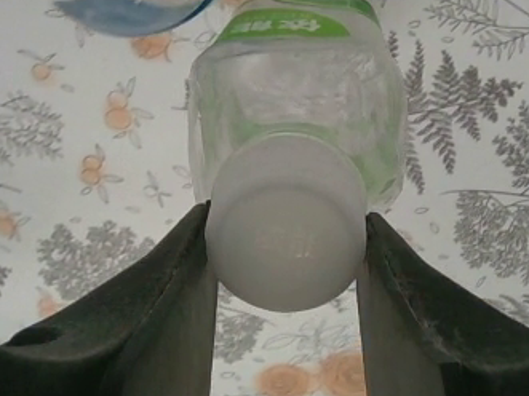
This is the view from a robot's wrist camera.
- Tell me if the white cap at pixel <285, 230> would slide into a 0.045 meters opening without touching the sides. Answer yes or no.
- yes
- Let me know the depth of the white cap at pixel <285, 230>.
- 0.126 meters
